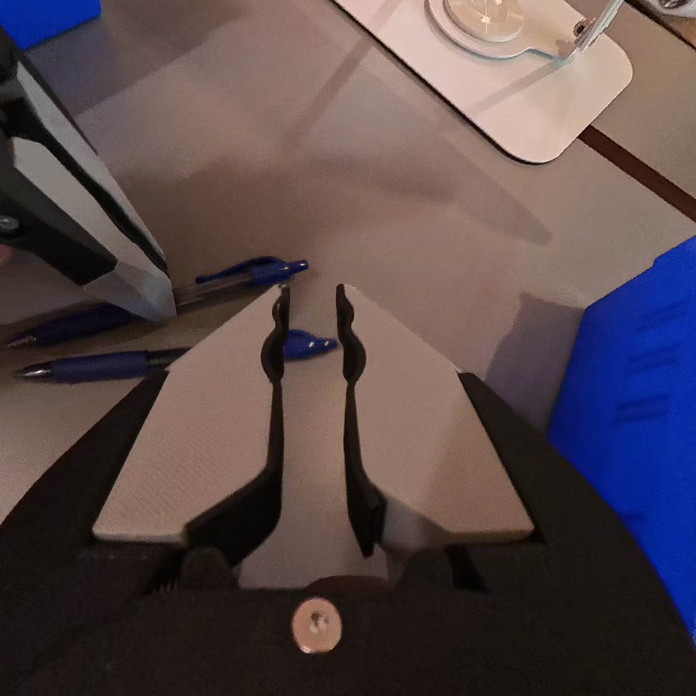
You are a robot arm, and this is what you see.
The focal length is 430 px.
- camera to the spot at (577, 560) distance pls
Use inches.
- Approximately 2.5 inches.
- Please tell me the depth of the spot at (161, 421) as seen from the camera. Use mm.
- It's 80 millimetres away.
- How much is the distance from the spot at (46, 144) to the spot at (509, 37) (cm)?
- About 32.2 centimetres, straight-line.
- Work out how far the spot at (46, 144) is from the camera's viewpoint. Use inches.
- I'd say 5.0 inches.
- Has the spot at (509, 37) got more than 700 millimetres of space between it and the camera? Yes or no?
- no
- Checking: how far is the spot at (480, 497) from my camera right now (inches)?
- It's about 2.8 inches away.
